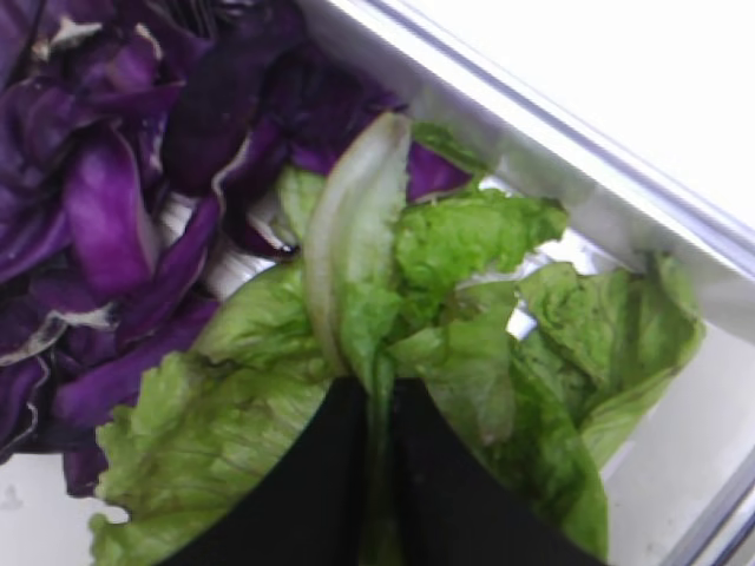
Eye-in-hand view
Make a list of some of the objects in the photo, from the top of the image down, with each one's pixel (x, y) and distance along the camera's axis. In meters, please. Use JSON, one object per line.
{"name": "purple cabbage piece", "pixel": [19, 19], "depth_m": 0.130}
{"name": "purple cabbage piece", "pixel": [182, 50], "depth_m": 0.125}
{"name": "purple cabbage piece", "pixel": [321, 105], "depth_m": 0.119}
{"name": "purple cabbage piece", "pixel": [211, 119], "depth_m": 0.118}
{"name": "purple cabbage piece", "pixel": [432, 176], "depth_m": 0.129}
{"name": "purple cabbage piece", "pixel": [34, 237], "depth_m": 0.137}
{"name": "purple cabbage piece", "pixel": [116, 243], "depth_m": 0.131}
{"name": "purple cabbage piece", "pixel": [183, 263], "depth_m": 0.135}
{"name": "purple cabbage piece", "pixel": [64, 291], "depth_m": 0.140}
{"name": "purple cabbage piece", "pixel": [28, 329], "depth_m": 0.140}
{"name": "purple cabbage piece", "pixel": [90, 348], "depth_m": 0.142}
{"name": "purple cabbage piece", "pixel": [21, 384], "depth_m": 0.138}
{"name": "purple cabbage piece", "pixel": [86, 402], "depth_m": 0.139}
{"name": "purple cabbage piece", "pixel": [83, 466], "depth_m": 0.139}

